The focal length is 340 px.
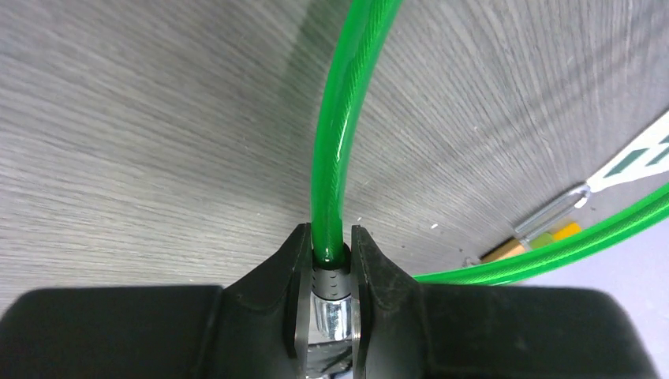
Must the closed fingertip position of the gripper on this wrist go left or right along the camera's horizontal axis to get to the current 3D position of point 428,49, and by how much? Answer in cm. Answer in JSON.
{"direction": "right", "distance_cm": 3.7}

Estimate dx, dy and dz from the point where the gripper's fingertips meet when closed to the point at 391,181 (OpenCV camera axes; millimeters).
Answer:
(33, -23, 31)

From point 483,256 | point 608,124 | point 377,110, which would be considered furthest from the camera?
point 483,256

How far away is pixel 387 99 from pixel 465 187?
115 mm

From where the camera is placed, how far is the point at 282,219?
165mm

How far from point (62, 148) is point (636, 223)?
214 mm

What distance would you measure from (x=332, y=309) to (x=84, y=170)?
10.5cm

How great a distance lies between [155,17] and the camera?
0.263ft

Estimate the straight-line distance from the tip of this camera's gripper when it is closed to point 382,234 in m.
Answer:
0.08

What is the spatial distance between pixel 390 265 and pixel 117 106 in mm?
87

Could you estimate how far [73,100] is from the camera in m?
0.09

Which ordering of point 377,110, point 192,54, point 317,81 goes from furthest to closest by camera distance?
point 377,110 → point 317,81 → point 192,54

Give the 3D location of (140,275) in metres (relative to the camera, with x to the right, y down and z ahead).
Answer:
(-0.088, 0.039, 0.153)

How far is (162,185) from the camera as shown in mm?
119

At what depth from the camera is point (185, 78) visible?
0.09 m

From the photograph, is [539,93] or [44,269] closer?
[44,269]

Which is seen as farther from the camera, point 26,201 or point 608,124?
point 608,124

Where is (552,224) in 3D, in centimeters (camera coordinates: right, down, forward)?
(24.9, 3.9, 38.6)

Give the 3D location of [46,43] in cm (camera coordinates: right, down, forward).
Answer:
(-6.5, -3.3, 7.6)

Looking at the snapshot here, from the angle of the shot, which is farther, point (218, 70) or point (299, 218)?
point (299, 218)

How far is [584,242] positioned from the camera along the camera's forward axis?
0.16 meters

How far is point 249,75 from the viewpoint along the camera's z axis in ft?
0.33

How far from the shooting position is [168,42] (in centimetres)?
8.5

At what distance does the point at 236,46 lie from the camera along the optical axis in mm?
93

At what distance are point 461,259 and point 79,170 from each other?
13.05 inches

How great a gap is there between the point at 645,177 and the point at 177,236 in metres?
0.51

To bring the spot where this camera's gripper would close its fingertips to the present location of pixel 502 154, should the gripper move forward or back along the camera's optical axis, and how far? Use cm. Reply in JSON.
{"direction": "forward", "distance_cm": 5.8}
